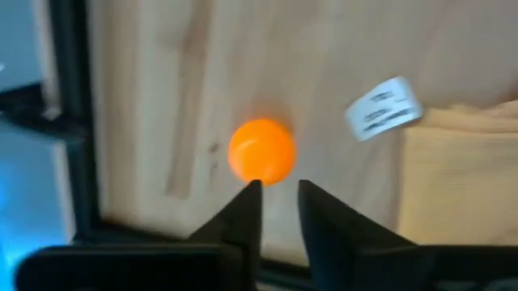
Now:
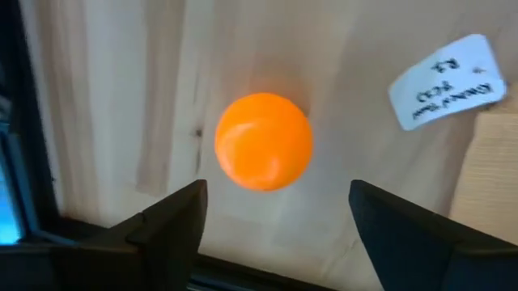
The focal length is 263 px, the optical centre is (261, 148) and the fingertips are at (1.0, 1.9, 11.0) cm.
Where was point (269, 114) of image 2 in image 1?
[265, 133]
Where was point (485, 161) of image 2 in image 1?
[414, 161]
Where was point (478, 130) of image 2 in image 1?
[407, 140]
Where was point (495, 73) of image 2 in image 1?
[410, 101]
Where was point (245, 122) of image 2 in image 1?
[249, 139]
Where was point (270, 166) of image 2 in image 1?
[267, 170]
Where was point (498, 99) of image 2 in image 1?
[413, 119]
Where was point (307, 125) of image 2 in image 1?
[291, 141]
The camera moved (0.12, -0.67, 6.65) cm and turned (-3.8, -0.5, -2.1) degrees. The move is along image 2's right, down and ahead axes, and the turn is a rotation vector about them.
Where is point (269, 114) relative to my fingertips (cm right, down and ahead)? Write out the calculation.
In image 1: (265, 133)
Lens distortion: small
Corrected for the turn = (265, 133) rotated by (3.8, 0.5, 2.1) degrees = (268, 116)
Disparity in y = 116 − 114 = 2 px, too small to triangulate
Depth ≈ 12.4 cm
Right of the camera = (x − centre x) × depth / focal length = (269 − 261) × 12.4 / 263 = 0.4 cm
Down from the camera = (y − centre y) × depth / focal length = (114 − 148) × 12.4 / 263 = -1.6 cm
From the fingertips = (right, down, depth) − fingertips = (0.4, -1.6, 12.4) − (1.0, 1.9, 11.0) = (-0.6, -3.5, 1.4) cm
Would closing now pinch that exact spot? no
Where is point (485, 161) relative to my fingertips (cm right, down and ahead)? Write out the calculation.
In image 1: (414, 161)
Lens distortion: small
Corrected for the turn = (414, 161) rotated by (3.8, 0.5, 2.1) degrees = (417, 149)
Disparity in x = 417 − 485 = -68 px
Pixels from centre = 417 − 261 = 156 px
Depth = (focal length × move right − pixels from centre × move ahead) / disparity = (263 × 0.12 − 156 × 6.65) / (-68) = (31.56 − 1037.4) / (-68) = -1005.84 / (-68) = 14.8 cm
Right of the camera ≈ 12.8 cm
Down from the camera ≈ 0.8 cm
From the fingertips = (right, down, depth) − fingertips = (12.8, 0.8, 14.8) − (1.0, 1.9, 11.0) = (11.8, -1.1, 3.8) cm
Would closing now pinch that exact spot? no
